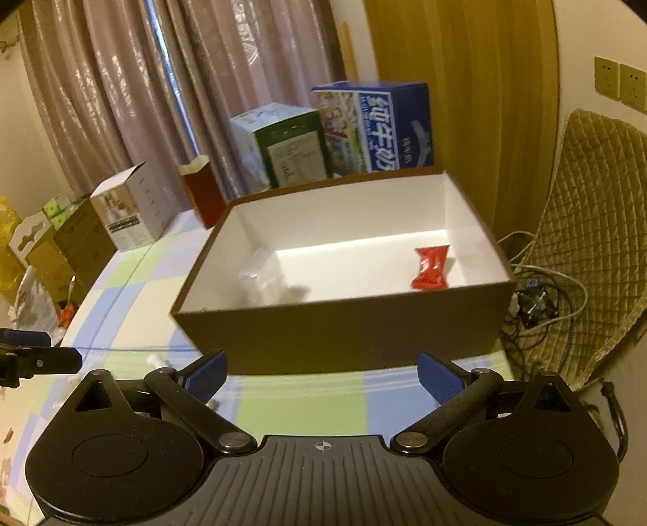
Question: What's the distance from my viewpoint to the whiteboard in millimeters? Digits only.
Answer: Whiteboard not visible.

Question: Is it the spot at (x=227, y=349) or the spot at (x=96, y=313) that's farther from the camera?
Answer: spot at (x=96, y=313)

Question: how far between the spot at (x=190, y=374) and the spot at (x=413, y=422)
Give it in millimeters. Digits only.
Answer: 252

Question: i need the depth for the brown box at (x=344, y=336)
Give it in millimeters. Digits only.
Answer: 287

Question: farther from camera: the spot at (x=545, y=141) or the red candy?
Answer: spot at (x=545, y=141)

